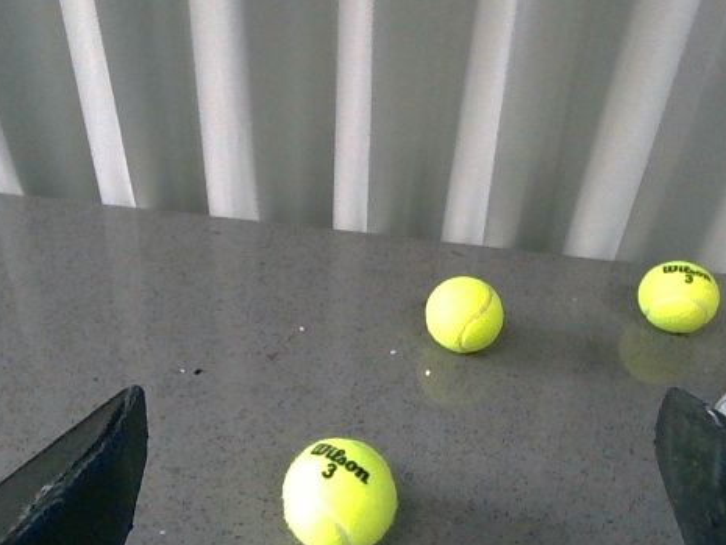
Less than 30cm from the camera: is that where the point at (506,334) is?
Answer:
no
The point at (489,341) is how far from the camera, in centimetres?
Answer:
54.6cm
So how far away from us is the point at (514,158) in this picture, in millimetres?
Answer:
681mm
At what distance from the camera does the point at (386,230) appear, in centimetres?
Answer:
75.4cm
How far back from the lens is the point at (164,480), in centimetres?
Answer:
41.5cm
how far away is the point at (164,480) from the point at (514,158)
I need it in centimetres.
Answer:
47.8cm
